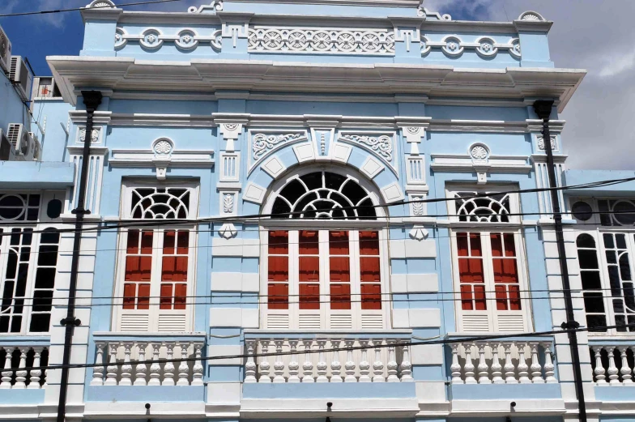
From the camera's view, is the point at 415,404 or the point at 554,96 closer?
the point at 415,404

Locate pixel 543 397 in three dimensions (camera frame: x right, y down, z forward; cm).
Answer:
(343, 282, 1145)

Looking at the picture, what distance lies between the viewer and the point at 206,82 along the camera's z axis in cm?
1278

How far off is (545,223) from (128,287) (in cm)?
685

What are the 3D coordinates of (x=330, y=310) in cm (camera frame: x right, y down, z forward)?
(20, 158, 1198)

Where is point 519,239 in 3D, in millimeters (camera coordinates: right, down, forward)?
(3371, 473, 12602)

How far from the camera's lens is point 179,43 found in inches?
520

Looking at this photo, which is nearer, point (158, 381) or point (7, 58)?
point (158, 381)

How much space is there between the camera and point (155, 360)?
11195mm

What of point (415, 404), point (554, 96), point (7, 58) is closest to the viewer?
point (415, 404)

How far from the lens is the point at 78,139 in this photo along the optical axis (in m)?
12.5

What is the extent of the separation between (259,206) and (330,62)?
2843mm

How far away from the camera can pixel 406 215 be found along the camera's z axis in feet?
40.8

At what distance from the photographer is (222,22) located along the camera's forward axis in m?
13.2

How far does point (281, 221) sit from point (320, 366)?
97.3 inches

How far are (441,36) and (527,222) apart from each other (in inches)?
147

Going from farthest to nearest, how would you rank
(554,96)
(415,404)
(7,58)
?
(7,58) → (554,96) → (415,404)

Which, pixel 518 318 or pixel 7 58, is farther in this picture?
pixel 7 58

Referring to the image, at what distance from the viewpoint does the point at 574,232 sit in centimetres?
1284

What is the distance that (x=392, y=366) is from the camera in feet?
37.6

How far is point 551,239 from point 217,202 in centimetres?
550

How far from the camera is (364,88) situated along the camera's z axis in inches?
512

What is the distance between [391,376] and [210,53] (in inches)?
248
